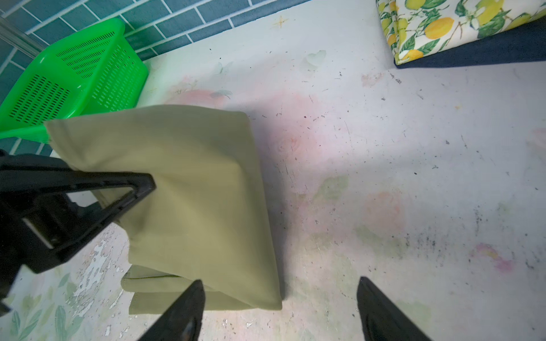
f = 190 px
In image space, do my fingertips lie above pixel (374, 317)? Yes
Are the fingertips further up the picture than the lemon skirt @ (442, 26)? No
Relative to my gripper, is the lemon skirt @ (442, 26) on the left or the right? Right
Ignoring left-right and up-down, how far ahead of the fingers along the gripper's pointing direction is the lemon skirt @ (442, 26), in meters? About 0.198 meters
